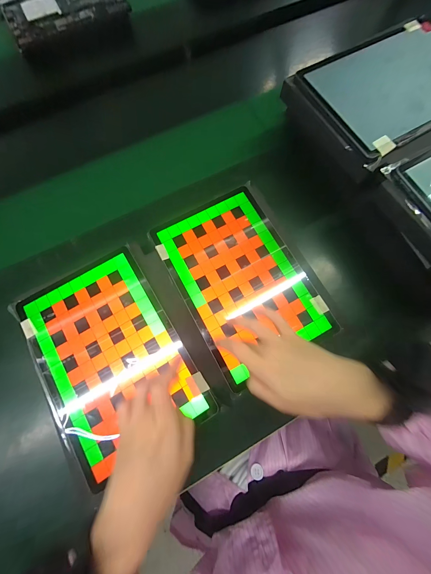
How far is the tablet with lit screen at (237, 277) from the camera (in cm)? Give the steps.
Edges: (154, 229), (241, 390)
Physical size ≈ 25.8 cm
Size in pixels = √((241 − 154)² + (390 − 229)²) = 183 px
Focal length ≈ 230 px
Distance from the camera = focal length × physical size / size in pixels = 230 × 25.8 / 183 = 32.4 cm
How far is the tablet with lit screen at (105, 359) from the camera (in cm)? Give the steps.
Edges: (10, 306), (108, 476)
Physical size ≈ 25.2 cm
Size in pixels = √((108 − 10)² + (476 − 306)²) = 196 px
Distance from the camera = focal length × physical size / size in pixels = 230 × 25.2 / 196 = 29.6 cm
